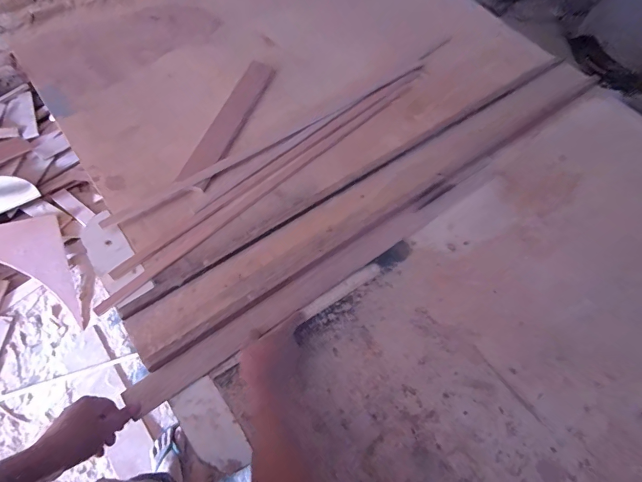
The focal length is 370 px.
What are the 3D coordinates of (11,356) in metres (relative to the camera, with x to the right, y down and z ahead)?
(-1.082, 0.402, 1.290)

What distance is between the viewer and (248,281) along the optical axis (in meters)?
0.676

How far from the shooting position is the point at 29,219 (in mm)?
1451

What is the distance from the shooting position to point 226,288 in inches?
26.65

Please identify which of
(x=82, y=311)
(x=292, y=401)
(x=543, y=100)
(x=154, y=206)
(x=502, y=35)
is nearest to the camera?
(x=292, y=401)

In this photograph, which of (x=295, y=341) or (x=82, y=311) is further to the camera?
(x=82, y=311)

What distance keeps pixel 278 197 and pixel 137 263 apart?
30.2cm

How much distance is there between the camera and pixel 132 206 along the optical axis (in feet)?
2.446

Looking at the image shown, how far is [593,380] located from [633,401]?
0.063m

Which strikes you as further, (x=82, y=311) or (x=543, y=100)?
(x=82, y=311)

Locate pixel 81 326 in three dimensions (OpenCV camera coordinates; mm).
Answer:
(-882, 314, 1360)

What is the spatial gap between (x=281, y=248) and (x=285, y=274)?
5.9 centimetres

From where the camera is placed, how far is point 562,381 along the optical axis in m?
0.617

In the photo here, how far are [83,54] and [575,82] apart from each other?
4.150 feet

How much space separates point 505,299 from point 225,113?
71.4 centimetres

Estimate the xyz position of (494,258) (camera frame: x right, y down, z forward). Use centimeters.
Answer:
(33.3, 3.4, 70.7)

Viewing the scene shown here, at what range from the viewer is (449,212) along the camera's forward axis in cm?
77.1

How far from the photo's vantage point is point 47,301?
1.377m

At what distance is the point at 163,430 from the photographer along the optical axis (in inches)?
48.25

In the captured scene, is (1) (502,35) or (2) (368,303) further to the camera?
(1) (502,35)

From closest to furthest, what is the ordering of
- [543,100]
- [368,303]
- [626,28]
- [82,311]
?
[368,303] → [543,100] → [82,311] → [626,28]

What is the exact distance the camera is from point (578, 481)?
540 mm

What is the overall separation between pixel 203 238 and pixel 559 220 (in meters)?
0.700
